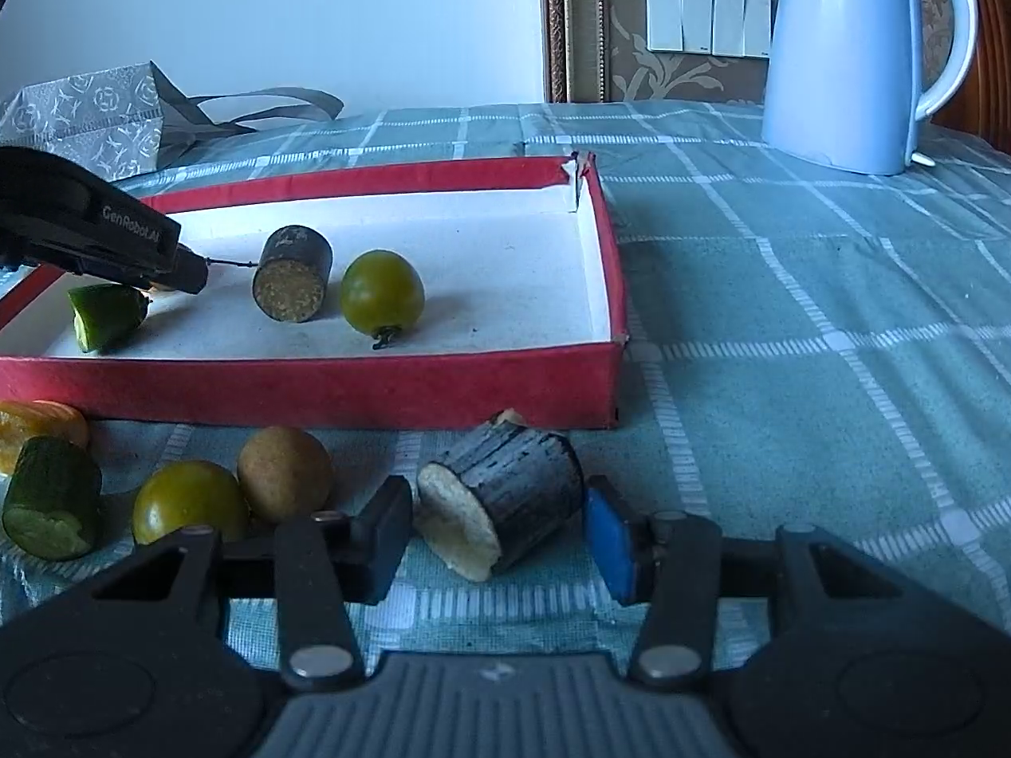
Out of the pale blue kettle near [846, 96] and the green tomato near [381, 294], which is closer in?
The green tomato.
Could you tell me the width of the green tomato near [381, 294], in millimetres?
36 mm.
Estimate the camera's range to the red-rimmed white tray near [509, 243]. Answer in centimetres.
30.9 cm.
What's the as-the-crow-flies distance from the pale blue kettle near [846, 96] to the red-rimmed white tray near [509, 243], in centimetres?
34.5 cm.
